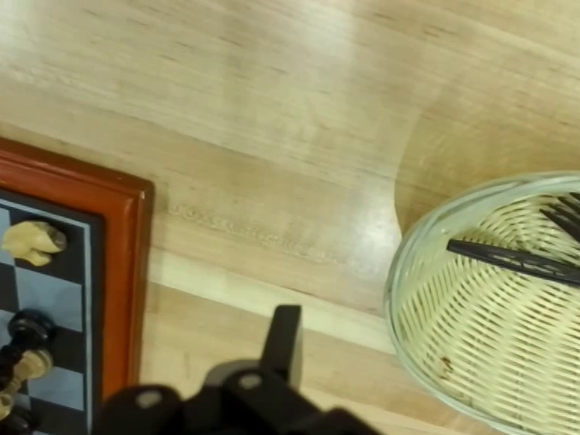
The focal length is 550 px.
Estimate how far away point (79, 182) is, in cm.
29.3
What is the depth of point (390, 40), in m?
0.249
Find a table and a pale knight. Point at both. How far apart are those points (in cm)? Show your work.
Table: at (234, 187), depth ≈ 30.0 cm
Pale knight: at (33, 242), depth ≈ 30.3 cm
Difference in the image plane ≈ 11.5 cm
Depth difference = 30.3 - 30.0 = 0.3 cm
Total distance = √(difference in the image plane² + depth difference²) = √(11.5² + 0.3²) = 11.5 cm
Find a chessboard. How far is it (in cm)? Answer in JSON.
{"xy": [124, 301], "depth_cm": 33.5}
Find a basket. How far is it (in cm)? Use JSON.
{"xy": [505, 367], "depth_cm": 31.9}
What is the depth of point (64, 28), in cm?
26.1
